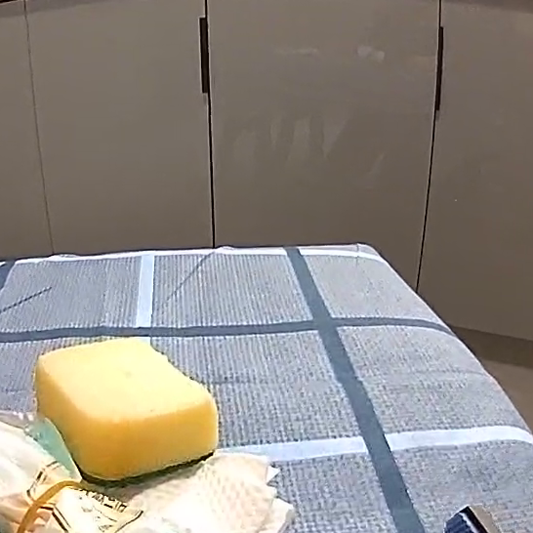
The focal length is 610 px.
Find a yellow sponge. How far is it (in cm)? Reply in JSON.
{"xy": [125, 408], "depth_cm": 20.7}
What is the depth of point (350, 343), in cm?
33.1
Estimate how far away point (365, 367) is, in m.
0.311
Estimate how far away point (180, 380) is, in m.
0.228
